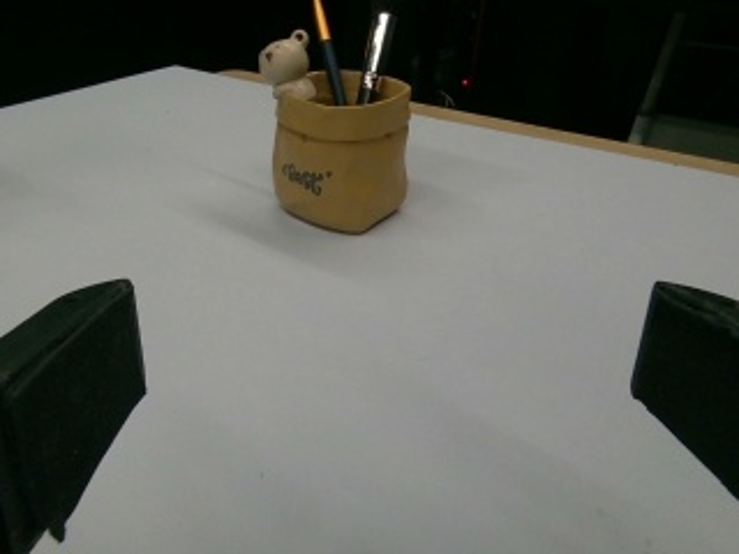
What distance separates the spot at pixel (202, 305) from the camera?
244 millimeters
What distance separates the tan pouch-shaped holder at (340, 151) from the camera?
270 millimeters
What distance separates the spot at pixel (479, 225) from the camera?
313 millimeters
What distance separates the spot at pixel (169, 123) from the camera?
469 millimeters
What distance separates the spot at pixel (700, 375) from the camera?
78 millimeters
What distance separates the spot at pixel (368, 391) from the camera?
199 millimeters
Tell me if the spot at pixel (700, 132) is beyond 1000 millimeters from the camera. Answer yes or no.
yes
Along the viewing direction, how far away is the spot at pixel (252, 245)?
290 millimeters
